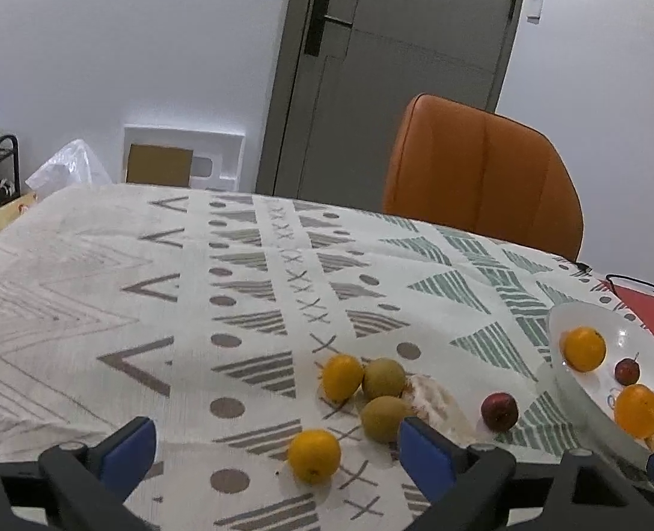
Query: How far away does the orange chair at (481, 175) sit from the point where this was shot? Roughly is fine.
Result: approximately 3 ft
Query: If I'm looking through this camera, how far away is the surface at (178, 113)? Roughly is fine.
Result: approximately 5 ft
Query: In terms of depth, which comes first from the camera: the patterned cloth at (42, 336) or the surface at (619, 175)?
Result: the patterned cloth at (42, 336)
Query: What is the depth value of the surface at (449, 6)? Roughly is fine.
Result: approximately 5 ft
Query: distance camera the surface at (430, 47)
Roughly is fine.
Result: approximately 5 ft
